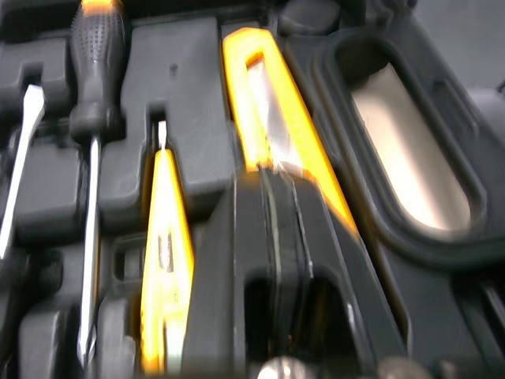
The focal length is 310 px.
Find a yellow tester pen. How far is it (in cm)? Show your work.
Pixel: (278, 133)
Edges: (244, 154), (313, 125)
Span in pixels = √((313 - 244)² + (154 - 125)²) = 75 px
Real span ≈ 2.7 cm
Depth = focal length · real span / span in pixels = 310 · 2.7 / 75 = 11.2 cm
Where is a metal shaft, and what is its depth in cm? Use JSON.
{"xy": [87, 339], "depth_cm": 8.4}
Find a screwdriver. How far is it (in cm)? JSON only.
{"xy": [167, 279], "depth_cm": 8.4}
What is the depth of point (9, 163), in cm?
10.9
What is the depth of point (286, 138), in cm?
10.5
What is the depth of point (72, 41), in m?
0.134
